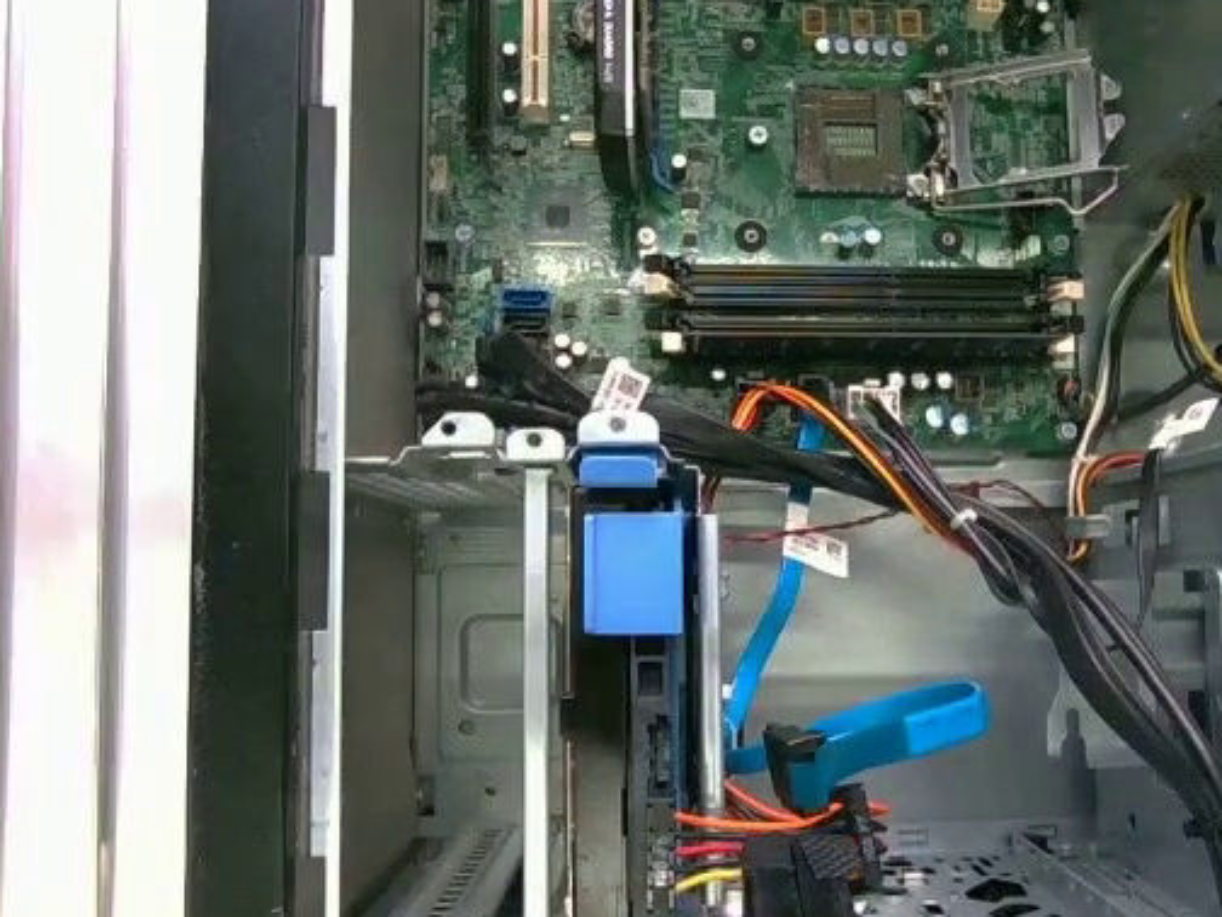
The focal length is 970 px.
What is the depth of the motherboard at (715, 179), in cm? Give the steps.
Real span ≈ 23.6 cm
Edges: (429, 172), (1073, 188)
Span in the image = √((1073 - 429)² + (188 - 172)²) = 644 px
Distance from the camera = focal length × real span / span in the image = 970 × 23.6 / 644 = 35.5 cm
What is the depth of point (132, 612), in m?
0.35
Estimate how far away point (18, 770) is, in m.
0.34
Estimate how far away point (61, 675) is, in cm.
34.4
